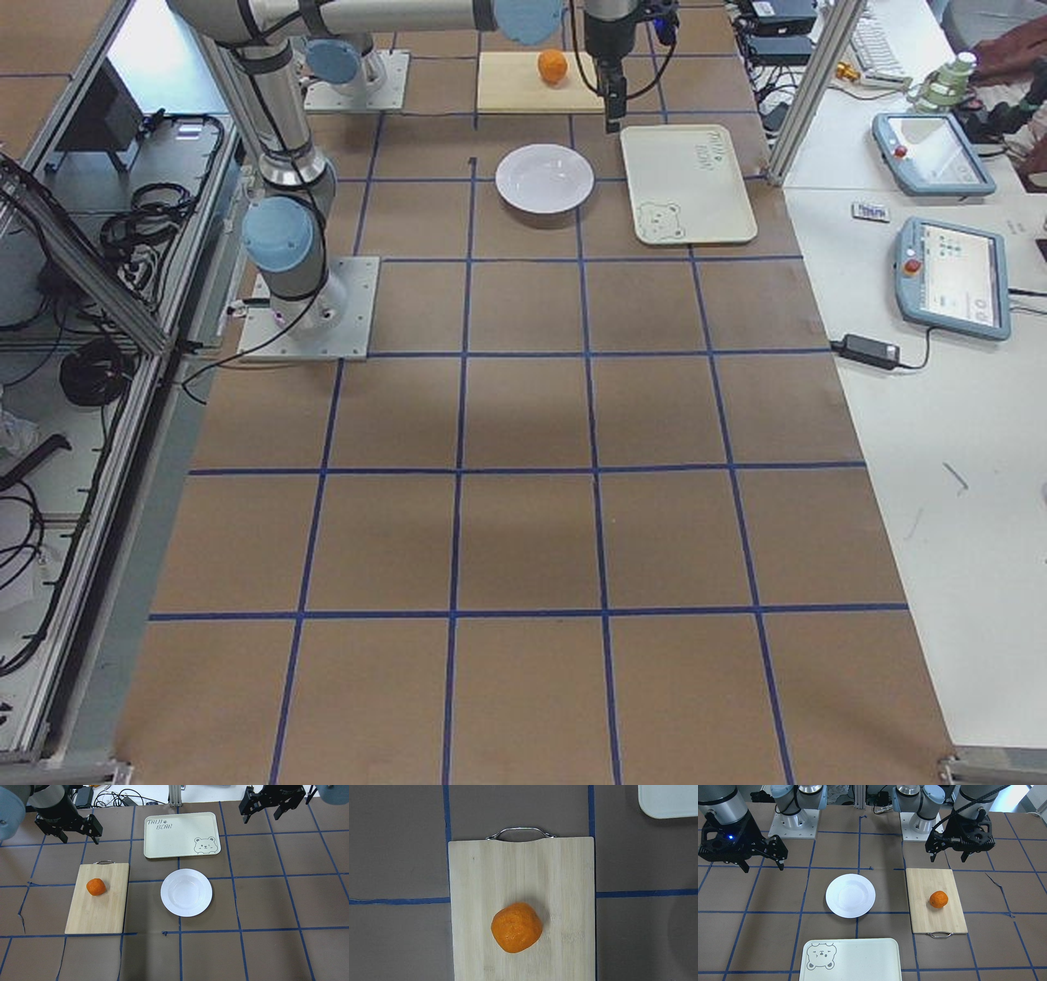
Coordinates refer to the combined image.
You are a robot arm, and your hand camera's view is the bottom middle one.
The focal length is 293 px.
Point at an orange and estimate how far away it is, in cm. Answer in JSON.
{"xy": [517, 928], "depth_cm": 42.3}
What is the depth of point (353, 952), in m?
0.537
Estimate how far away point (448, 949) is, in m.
0.519
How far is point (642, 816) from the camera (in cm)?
46.9
